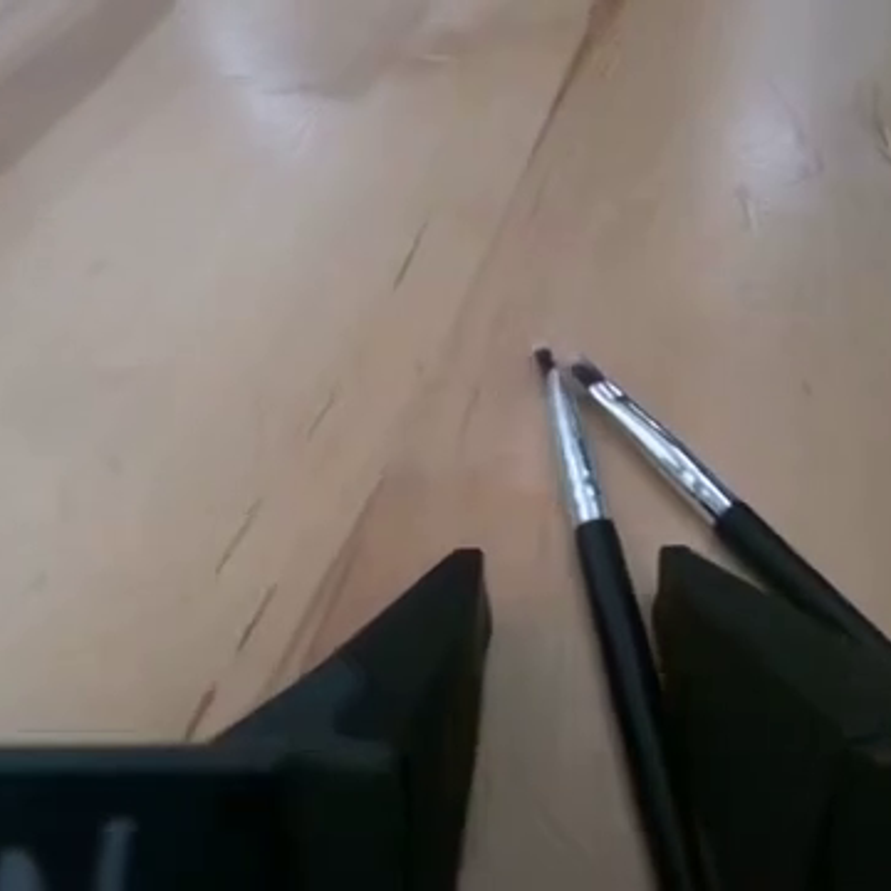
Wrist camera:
If we cropped this photo down to only its left half, would the silver ferrule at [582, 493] still be in it? Format: JSON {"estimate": "no"}
Suppose the picture is shown in a mirror. Does the silver ferrule then appear on the right? Format: JSON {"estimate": "no"}
